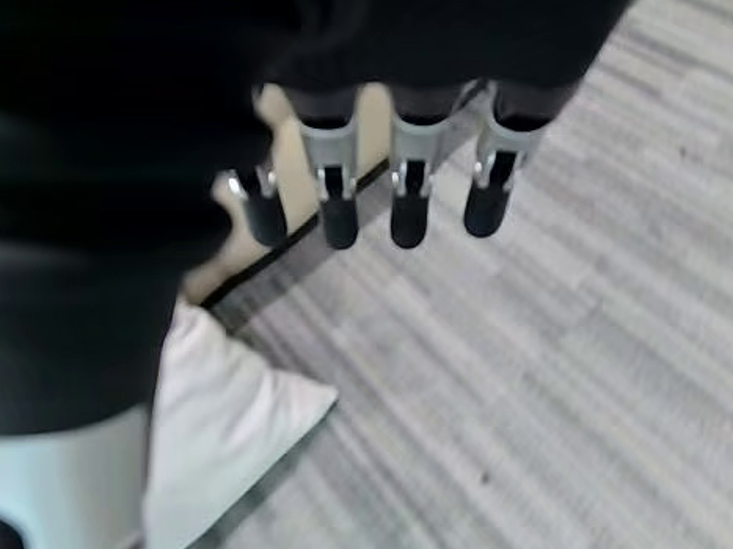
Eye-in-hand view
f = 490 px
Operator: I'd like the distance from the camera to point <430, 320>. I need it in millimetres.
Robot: about 726 millimetres
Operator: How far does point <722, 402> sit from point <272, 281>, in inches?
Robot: about 25.9 inches
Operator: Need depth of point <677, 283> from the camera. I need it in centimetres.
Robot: about 65.5 centimetres
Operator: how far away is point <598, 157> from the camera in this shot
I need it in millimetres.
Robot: about 792 millimetres
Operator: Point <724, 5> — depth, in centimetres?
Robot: about 87.5 centimetres
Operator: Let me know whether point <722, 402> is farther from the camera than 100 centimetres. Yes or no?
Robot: no
